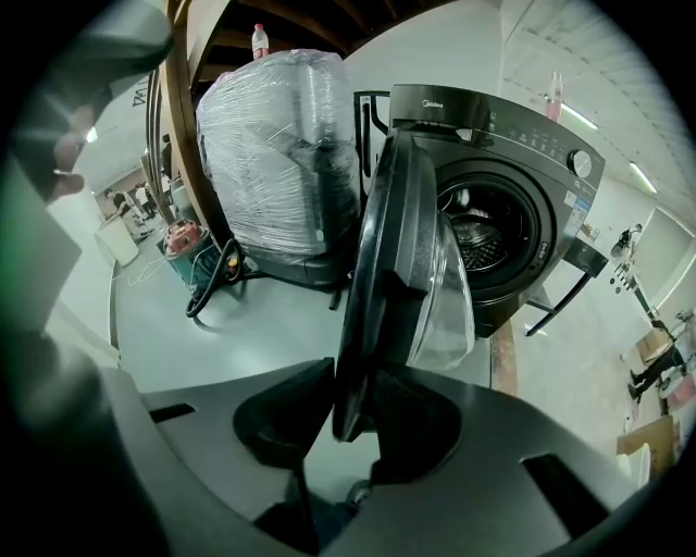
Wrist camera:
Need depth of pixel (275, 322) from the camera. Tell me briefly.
About 79.1 centimeters.
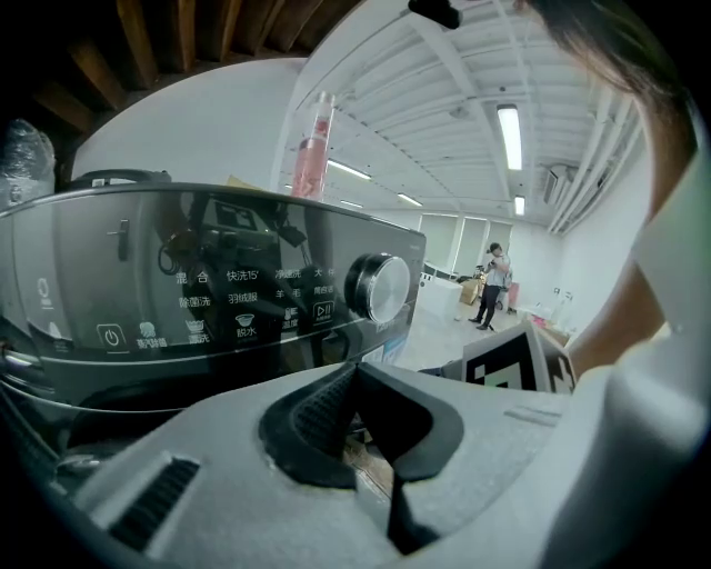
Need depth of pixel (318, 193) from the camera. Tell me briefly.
About 22.2 centimeters.
